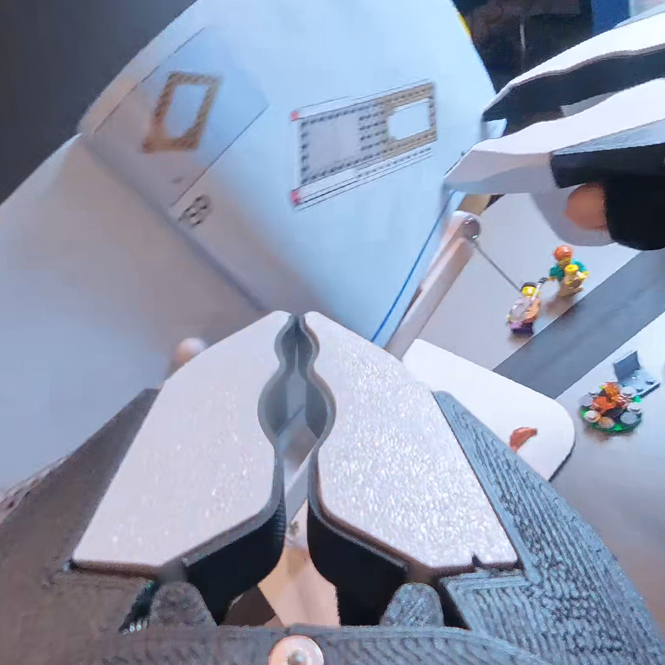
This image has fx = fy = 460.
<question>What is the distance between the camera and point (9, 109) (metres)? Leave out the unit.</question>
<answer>0.134</answer>
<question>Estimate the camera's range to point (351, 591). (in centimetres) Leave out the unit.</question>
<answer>7.5</answer>
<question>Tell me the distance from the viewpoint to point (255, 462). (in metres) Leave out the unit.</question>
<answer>0.078</answer>
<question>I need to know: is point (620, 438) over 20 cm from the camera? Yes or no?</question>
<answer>Yes</answer>
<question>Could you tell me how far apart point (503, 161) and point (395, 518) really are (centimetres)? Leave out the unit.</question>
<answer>16.5</answer>
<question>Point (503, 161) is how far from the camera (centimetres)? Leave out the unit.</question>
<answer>19.2</answer>
